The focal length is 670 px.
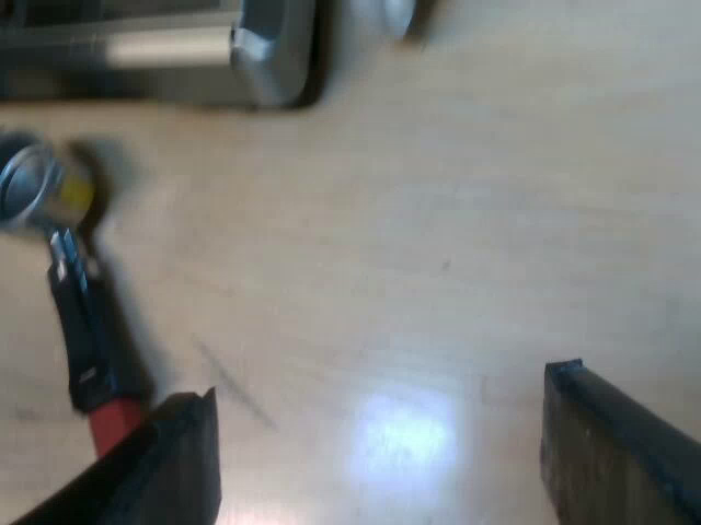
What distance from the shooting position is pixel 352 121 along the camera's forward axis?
351 millimetres

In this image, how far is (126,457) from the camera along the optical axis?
8.7cm

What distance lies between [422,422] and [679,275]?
129 millimetres

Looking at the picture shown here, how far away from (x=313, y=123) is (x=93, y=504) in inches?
11.85

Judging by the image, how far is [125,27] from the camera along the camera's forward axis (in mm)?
334

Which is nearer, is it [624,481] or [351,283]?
[624,481]

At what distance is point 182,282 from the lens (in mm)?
355

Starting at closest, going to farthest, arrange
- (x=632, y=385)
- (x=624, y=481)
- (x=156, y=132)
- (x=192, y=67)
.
(x=624, y=481), (x=632, y=385), (x=192, y=67), (x=156, y=132)

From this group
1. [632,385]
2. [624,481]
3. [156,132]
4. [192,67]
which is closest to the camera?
[624,481]

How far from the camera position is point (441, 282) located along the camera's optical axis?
31.8 cm

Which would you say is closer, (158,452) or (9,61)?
(158,452)

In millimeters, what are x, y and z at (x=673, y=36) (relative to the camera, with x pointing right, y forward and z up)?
(147, 318, 113)

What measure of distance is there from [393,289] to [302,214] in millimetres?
64

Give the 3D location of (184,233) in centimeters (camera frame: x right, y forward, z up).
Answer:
(-9.5, 36.1, 2.2)

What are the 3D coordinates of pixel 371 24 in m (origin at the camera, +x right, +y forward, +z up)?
(0.006, 0.361, 0.135)

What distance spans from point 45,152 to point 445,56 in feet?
0.70

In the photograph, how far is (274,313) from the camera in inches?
13.25

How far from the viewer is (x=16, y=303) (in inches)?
14.93

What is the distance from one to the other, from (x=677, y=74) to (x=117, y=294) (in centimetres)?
30.1

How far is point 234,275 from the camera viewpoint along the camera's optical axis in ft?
1.14

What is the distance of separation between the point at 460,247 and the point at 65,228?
0.688ft

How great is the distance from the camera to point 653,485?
78 millimetres

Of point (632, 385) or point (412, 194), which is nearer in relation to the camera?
point (632, 385)
